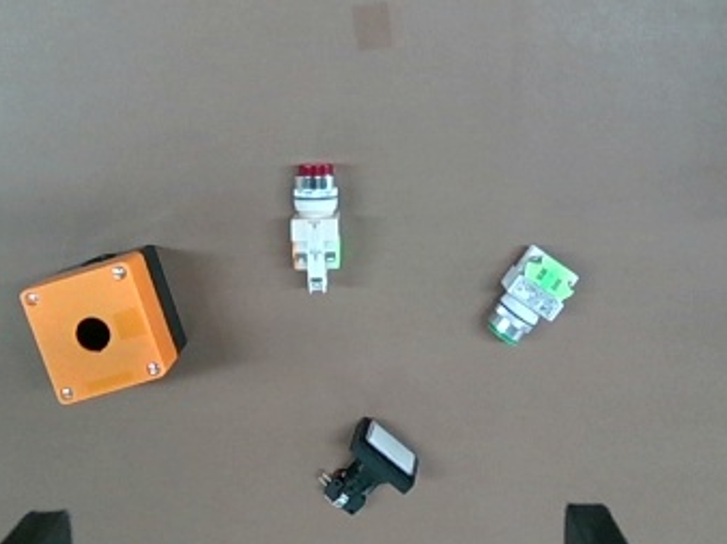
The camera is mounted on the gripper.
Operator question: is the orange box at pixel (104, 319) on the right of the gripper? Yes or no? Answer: no
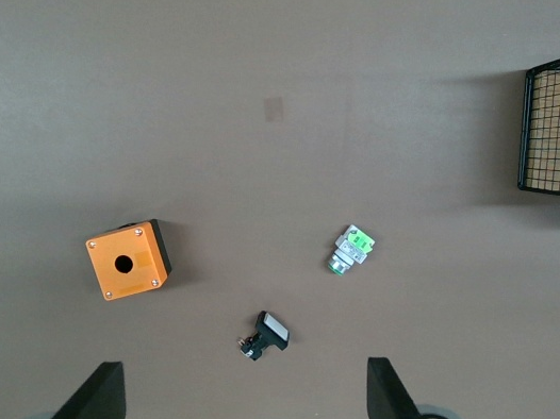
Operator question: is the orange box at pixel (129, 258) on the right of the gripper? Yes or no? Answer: no
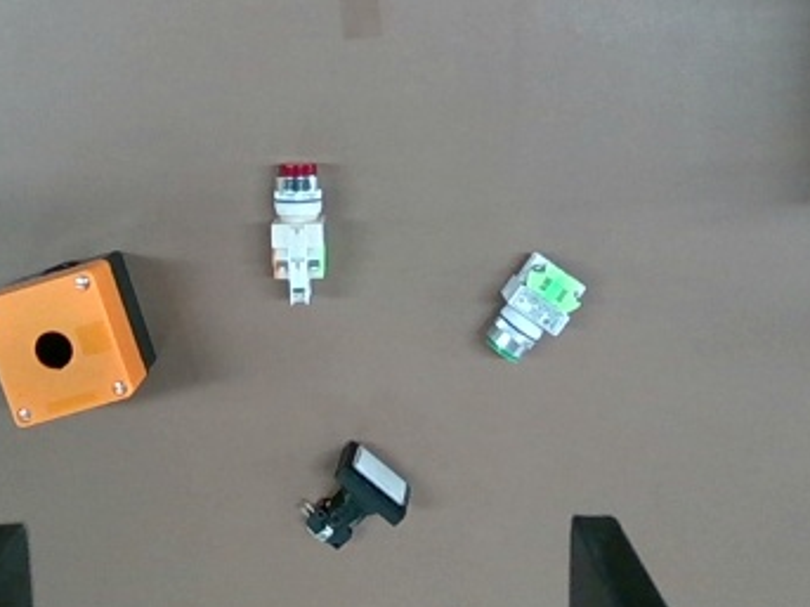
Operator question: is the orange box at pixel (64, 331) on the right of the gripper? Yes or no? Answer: no
